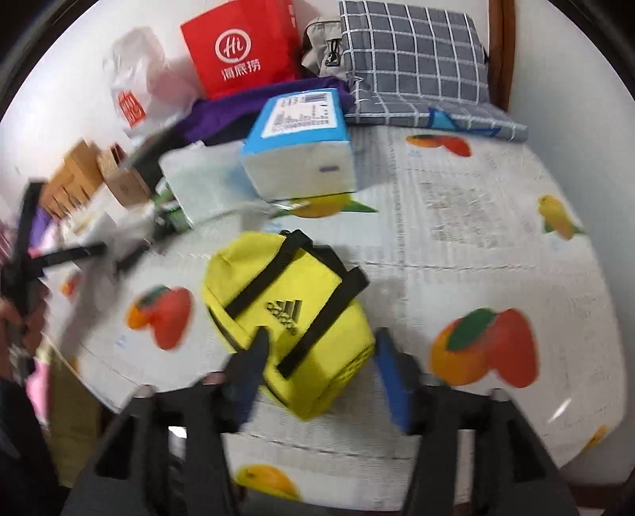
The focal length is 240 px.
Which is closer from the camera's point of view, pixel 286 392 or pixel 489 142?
pixel 286 392

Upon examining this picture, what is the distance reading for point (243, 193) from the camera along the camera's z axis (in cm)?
20.9

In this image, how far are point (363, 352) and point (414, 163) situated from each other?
201 mm

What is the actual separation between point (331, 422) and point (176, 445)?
103 mm

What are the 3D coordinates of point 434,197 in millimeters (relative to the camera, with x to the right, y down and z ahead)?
(97, -63, 190)

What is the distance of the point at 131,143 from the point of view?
0.47 meters

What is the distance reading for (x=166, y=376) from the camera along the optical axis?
13.5 centimetres

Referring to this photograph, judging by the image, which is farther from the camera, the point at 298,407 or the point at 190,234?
the point at 190,234

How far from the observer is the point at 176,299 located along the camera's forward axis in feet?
0.56

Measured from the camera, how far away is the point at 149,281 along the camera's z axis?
0.611ft

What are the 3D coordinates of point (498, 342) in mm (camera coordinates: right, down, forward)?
(108, 45, 117)

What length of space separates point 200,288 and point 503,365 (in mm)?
218

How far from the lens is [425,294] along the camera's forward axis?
14.4 centimetres

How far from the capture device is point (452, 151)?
230mm

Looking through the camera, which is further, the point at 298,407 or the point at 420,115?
the point at 420,115

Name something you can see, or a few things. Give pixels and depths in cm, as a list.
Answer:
- yellow bag [290,318]: 12.3 cm

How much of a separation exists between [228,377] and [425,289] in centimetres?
12.4

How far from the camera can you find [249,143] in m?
0.18
